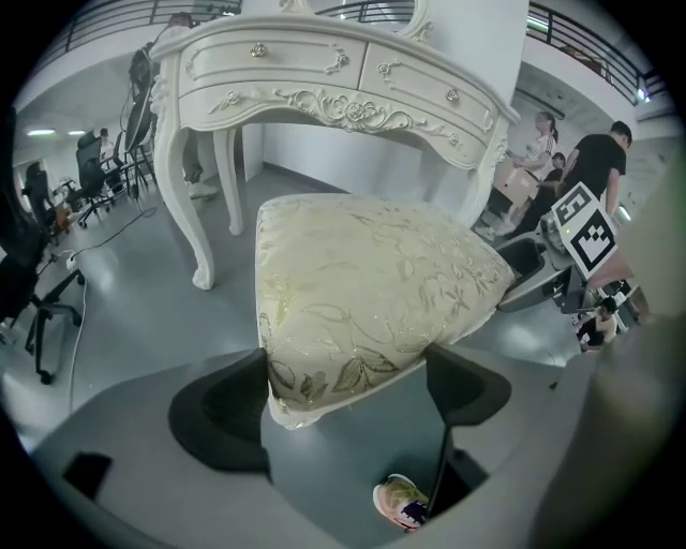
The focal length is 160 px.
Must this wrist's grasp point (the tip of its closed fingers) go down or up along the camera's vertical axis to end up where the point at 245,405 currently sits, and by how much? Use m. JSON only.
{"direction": "down", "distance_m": 0.019}

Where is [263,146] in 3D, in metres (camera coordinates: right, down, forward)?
(-0.997, -1.527, 1.553)

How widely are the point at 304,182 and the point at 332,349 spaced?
170.1cm

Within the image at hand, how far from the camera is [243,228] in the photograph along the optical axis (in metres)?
0.800

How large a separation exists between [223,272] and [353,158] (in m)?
1.130

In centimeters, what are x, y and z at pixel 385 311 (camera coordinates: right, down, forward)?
(2.5, 2.5, 10.0)

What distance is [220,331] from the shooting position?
0.427m

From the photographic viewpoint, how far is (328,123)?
0.271 m

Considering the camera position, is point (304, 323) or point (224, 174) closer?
point (304, 323)

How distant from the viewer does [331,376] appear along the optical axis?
8.1cm

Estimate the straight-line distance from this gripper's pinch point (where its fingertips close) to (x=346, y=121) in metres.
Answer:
0.403

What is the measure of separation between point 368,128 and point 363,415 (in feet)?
2.515

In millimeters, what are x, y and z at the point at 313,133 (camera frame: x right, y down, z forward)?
(-274, -1195, 1134)

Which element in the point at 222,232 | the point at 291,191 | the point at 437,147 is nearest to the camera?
the point at 437,147

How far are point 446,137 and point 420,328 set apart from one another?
0.453 m

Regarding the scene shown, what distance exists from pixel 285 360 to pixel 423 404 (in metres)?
0.624

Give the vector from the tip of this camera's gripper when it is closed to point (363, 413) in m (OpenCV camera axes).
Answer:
(0.049, 0.385, 0.296)

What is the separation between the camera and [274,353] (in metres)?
0.082

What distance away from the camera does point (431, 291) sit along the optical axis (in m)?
0.112

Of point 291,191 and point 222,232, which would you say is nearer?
point 222,232

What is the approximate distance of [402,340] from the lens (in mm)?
92

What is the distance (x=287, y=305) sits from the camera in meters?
0.099

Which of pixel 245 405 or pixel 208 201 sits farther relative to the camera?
pixel 208 201

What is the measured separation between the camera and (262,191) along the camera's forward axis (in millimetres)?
1242

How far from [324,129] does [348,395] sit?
158.8cm

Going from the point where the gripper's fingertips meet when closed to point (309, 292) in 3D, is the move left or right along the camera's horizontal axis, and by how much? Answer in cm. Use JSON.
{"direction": "left", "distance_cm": 3.1}

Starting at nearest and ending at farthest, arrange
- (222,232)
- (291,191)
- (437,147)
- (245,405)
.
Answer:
(245,405), (437,147), (222,232), (291,191)
